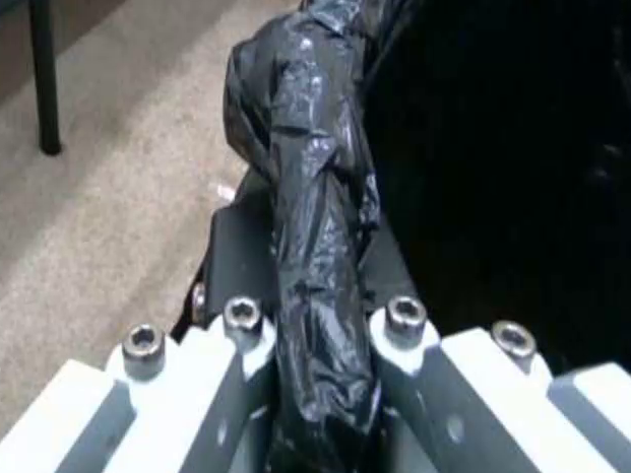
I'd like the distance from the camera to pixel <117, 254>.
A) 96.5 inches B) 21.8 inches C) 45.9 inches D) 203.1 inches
B
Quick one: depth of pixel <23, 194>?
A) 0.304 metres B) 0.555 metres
B
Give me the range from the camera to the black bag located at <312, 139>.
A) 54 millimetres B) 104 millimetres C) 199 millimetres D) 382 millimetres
B
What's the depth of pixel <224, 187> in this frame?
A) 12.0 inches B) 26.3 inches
B
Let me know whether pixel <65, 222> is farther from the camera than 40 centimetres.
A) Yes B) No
A
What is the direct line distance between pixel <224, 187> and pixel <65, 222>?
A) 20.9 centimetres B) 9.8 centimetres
A
